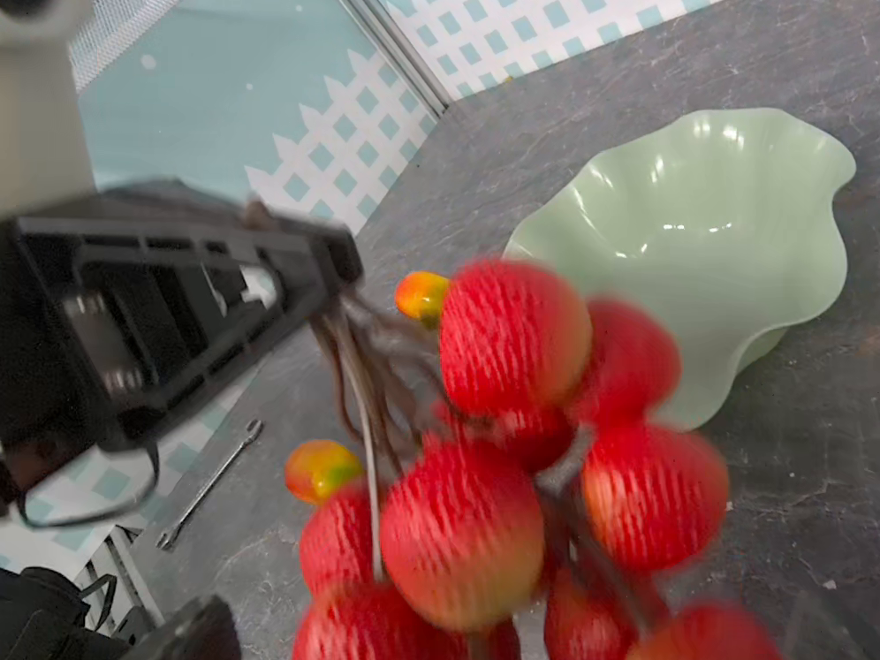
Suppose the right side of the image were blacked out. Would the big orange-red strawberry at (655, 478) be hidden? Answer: yes
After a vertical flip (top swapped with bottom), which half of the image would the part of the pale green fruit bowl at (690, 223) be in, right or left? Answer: right
